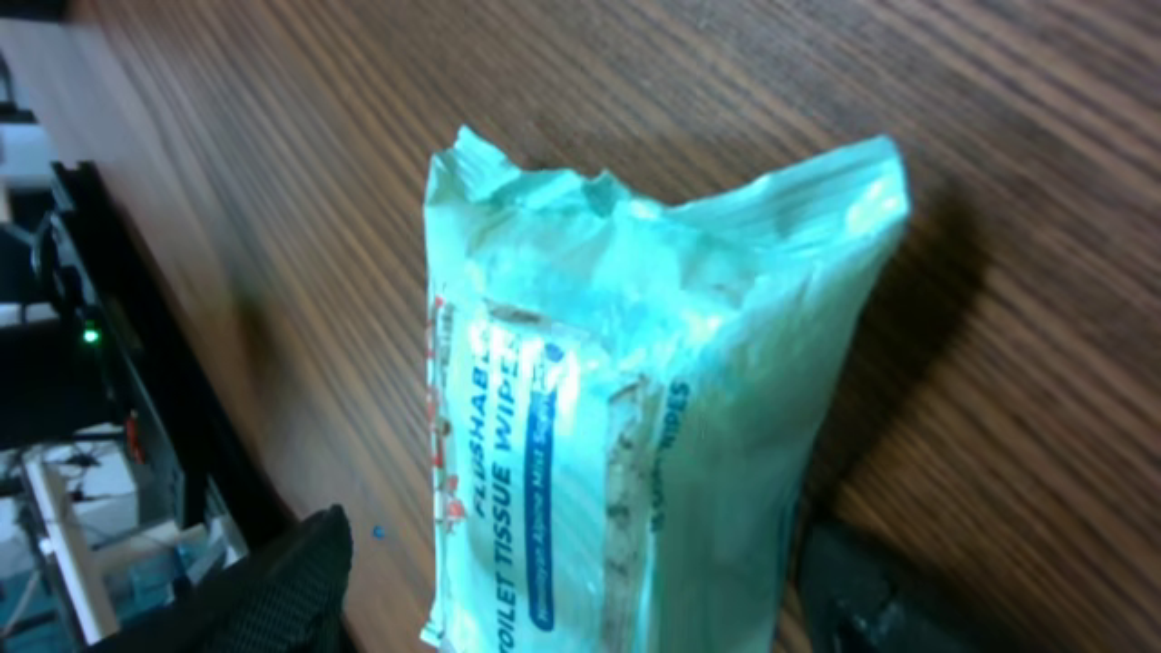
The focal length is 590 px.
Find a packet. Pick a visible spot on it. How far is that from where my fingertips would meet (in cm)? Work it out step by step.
Where the fingertips would meet: at (573, 540), depth ≈ 9.5 cm
Packet: at (643, 320), depth ≈ 7.1 cm
Ahead = object depth - fingertip depth = 7.1 - 9.5 = -2.4 cm
Right of the fingertips ≈ 0.8 cm
Down from the fingertips ≈ -3.5 cm
Distance = sqrt(ahead^2 + right^2 + down^2) = sqrt((-2.4)^2 + 0.8^2 + (-3.5)^2) = 4.3 cm
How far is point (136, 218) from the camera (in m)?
0.33
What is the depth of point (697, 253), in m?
0.07
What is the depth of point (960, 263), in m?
0.07
